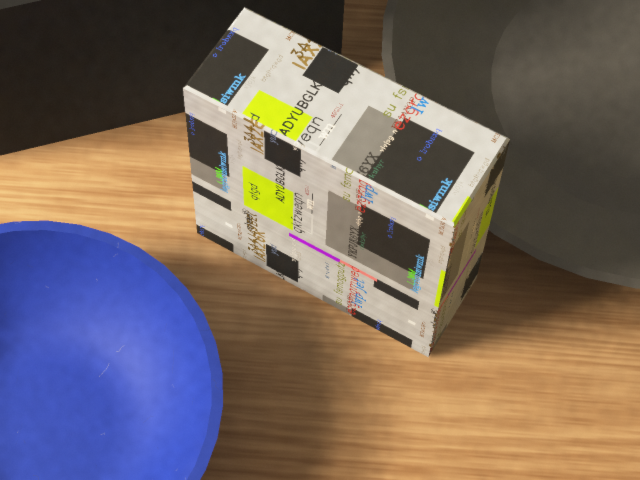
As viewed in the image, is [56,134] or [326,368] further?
[56,134]

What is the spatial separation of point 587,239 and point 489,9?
3.51 inches

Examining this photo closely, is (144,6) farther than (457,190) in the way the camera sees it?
Yes

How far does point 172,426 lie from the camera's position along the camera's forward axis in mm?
424

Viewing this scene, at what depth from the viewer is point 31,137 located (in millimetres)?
472

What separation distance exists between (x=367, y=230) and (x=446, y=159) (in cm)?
3.1

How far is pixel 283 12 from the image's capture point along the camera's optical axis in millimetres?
455

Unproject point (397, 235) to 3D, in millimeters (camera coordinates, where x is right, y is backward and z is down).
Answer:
(20, -398, -1)

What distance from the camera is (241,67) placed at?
0.40 metres

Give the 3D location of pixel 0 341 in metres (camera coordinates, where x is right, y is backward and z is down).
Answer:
(-0.090, -0.441, 0.029)

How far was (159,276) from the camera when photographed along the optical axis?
1.397ft

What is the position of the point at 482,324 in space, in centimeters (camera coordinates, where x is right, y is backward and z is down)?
(4.7, -45.2, 2.4)

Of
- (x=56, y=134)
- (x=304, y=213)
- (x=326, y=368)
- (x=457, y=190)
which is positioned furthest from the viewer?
(x=56, y=134)

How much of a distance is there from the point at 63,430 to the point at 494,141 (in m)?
0.14

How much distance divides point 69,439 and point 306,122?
0.11m

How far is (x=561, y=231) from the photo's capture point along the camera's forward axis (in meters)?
0.45

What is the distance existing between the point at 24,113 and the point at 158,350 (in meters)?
0.08

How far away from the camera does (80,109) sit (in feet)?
1.53

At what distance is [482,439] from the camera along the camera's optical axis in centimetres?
43.6

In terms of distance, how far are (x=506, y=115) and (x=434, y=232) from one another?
10.6 centimetres

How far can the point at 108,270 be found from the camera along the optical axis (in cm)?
43.5

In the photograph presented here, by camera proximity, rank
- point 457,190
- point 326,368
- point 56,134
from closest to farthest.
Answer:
1. point 457,190
2. point 326,368
3. point 56,134
